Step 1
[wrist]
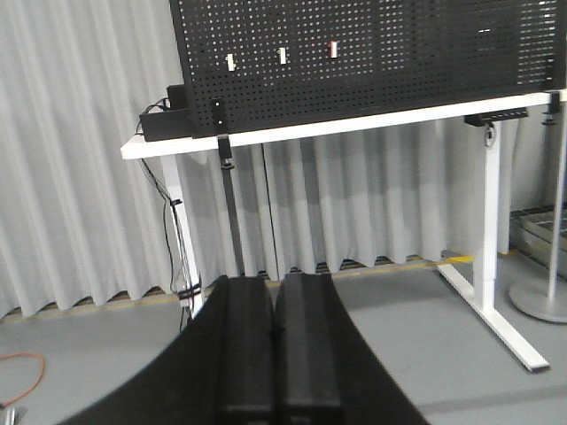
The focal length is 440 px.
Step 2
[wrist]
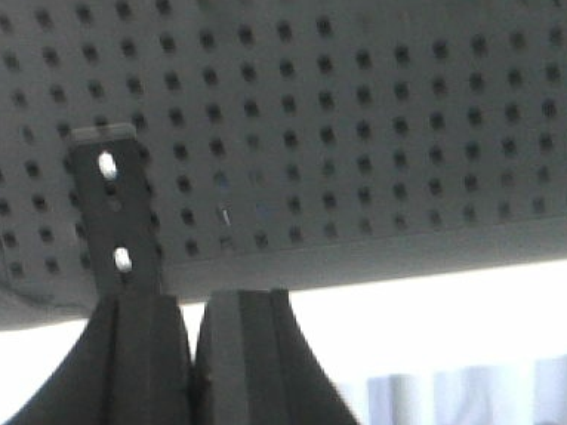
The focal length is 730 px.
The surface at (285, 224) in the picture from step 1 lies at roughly 1.94 m from the camera.
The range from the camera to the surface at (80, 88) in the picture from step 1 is 1.72 m.
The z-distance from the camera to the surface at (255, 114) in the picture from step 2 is 0.31 m.
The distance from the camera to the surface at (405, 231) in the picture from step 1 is 2.02 m.
